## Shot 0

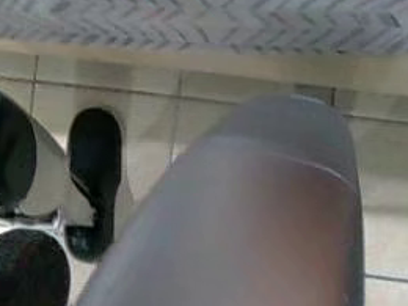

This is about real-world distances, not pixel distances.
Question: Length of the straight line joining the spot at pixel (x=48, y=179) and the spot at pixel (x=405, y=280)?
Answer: 433 millimetres

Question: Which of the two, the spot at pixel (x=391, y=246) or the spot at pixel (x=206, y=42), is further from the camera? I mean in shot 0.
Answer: the spot at pixel (x=391, y=246)

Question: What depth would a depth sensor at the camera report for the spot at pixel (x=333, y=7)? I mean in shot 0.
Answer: 387 millimetres

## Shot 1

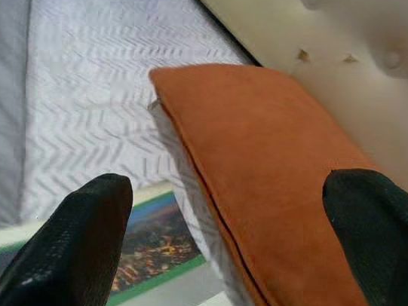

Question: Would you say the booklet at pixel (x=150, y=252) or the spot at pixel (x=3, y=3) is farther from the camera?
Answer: the spot at pixel (x=3, y=3)

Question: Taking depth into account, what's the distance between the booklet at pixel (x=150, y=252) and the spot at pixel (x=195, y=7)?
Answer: 630 millimetres

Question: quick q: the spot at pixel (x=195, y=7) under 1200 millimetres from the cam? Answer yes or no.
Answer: yes

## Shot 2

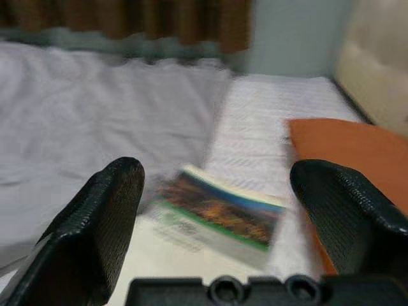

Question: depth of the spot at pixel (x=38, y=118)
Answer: 651 millimetres

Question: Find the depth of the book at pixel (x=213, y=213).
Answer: 432 millimetres

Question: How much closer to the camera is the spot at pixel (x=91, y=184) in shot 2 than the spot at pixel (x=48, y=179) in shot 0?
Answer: 401 millimetres

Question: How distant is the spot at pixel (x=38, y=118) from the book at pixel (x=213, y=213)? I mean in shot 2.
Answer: 524 millimetres

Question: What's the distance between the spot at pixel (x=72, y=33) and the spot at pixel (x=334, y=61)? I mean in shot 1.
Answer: 456 millimetres

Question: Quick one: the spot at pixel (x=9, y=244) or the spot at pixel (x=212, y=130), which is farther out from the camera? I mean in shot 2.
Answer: the spot at pixel (x=212, y=130)

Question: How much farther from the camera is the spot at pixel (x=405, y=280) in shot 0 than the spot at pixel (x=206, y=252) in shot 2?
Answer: 331 millimetres

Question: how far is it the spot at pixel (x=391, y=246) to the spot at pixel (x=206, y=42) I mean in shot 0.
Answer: 362 millimetres

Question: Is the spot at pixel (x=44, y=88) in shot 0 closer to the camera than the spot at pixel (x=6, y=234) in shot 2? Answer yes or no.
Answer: no

